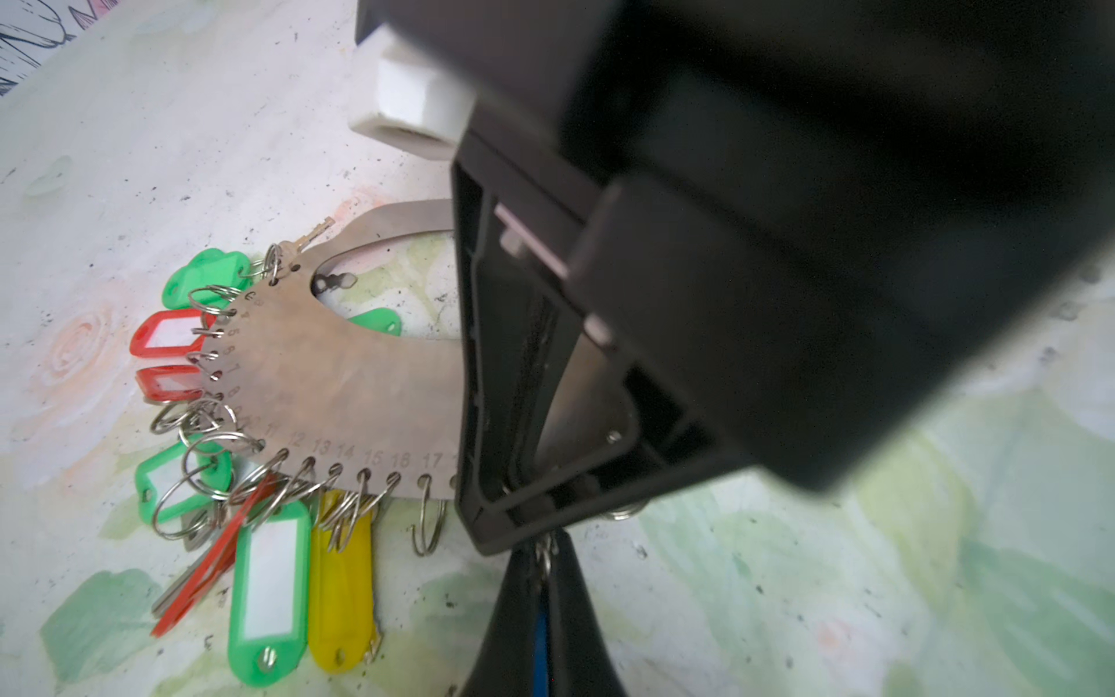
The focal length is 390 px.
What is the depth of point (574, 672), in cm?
5.8
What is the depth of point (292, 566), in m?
0.12
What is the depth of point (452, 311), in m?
0.16
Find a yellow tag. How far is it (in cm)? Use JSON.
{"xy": [342, 635], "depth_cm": 11.5}
